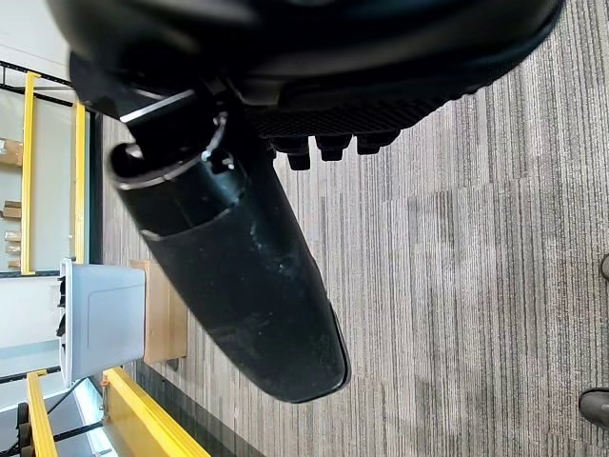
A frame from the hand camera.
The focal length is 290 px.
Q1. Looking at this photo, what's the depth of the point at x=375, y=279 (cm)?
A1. 78.8 cm

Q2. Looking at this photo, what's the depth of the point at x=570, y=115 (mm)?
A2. 519 mm

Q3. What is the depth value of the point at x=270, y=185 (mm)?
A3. 77 mm

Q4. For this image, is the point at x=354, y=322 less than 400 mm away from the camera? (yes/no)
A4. no

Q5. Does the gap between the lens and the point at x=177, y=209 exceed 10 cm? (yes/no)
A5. no

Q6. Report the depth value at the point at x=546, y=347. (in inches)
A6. 20.7 in

